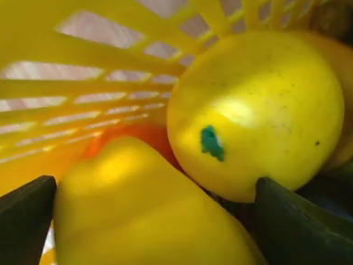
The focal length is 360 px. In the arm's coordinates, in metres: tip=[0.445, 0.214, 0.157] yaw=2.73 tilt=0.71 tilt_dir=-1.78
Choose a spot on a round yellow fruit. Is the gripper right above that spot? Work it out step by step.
Round yellow fruit: pixel (260, 111)
Where the gripper would land: (154, 186)
Gap right in the picture ≈ 0.042 m
Gap up in the picture ≈ 0.032 m
Picture right, in the arm's axes = (cos(yaw), sin(yaw)) = (cos(2.73), sin(2.73)) = (-0.916, 0.400)
Picture up, in the arm's axes = (-sin(yaw), cos(yaw)) = (-0.400, -0.916)
Move = gap right × picture right + gap up × picture up = 0.042 × (-0.916, 0.400) + 0.032 × (-0.400, -0.916) = (-0.051, -0.013) m
New position = tip + move = (0.445, 0.214) + (-0.051, -0.013) = (0.394, 0.201) m
Length of the move = √((-0.051)² + (-0.013)²) = 0.053 m
Lined up (within 0.02 m)? 0.053 ≥ 0.02, so no
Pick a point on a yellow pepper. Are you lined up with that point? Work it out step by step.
Yellow pepper: pixel (144, 261)
Where the gripper would land: (154, 186)
Gap right in the picture ≈ 0.004 m
Gap up in the picture ≈ -0.015 m
Picture right, in the arm's axes = (cos(yaw), sin(yaw)) = (cos(2.73), sin(2.73)) = (-0.916, 0.400)
Picture up, in the arm's axes = (-sin(yaw), cos(yaw)) = (-0.400, -0.916)
Move = gap right × picture right + gap up × picture up = 0.004 × (-0.916, 0.400) + (-0.015) × (-0.400, -0.916) = (0.002, 0.015) m
New position = tip + move = (0.445, 0.214) + (0.002, 0.015) = (0.447, 0.229) m
Length of the move = √(0.002² + 0.015²) = 0.015 m
Lined up (within 0.02 m)? 0.015 < 0.02, so yes
